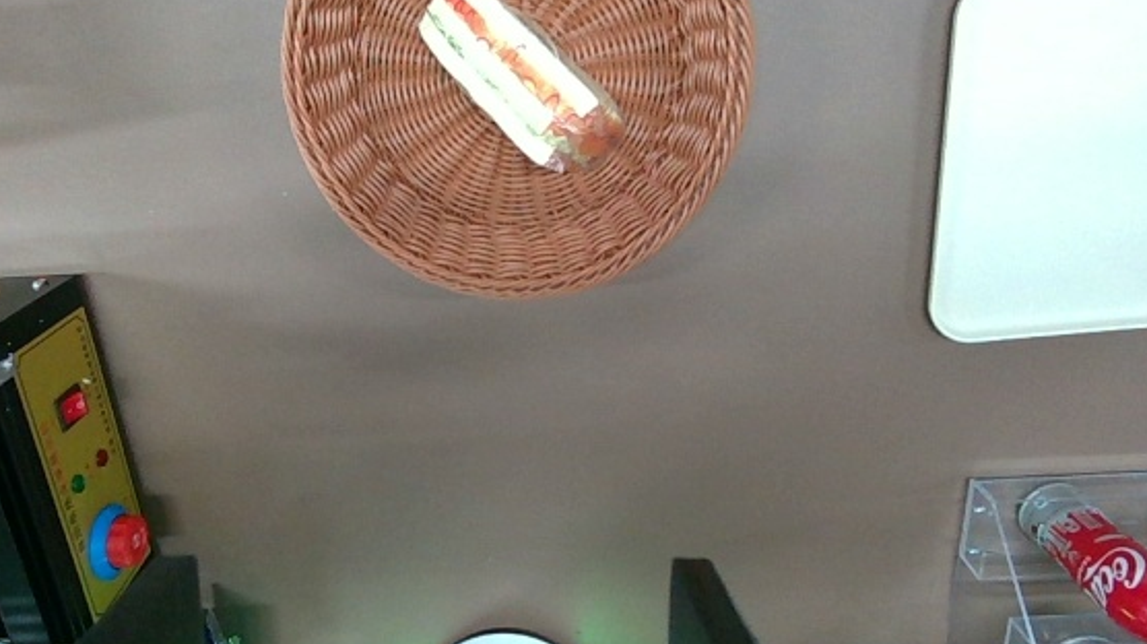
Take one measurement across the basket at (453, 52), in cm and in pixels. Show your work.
Physical span ≈ 28.9 cm
Opposite edges: (283, 52), (751, 52)
Span in the image = 751 - 283 = 468 px
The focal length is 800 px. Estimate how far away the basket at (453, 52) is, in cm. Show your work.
Depth = focal length × physical span / span in the image = 800 × 28.9 / 468 = 49.4 cm
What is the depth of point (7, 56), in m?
0.559
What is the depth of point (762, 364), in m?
0.622
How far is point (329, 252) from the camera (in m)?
0.603
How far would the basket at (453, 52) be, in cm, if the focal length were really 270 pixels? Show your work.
Depth = focal length × physical span / span in the image = 270 × 28.9 / 468 = 16.7 cm
